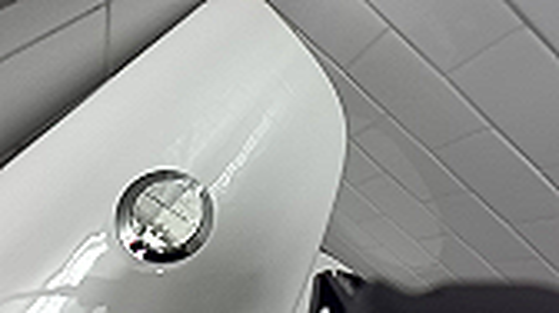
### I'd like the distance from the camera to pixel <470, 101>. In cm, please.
31.4 centimetres

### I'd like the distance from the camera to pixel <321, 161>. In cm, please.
26.5 centimetres

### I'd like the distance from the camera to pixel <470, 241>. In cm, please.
45.5 centimetres

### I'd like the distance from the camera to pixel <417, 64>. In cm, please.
31.5 centimetres

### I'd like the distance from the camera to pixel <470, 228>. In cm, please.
43.6 centimetres

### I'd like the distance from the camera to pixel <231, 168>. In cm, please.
22.5 centimetres

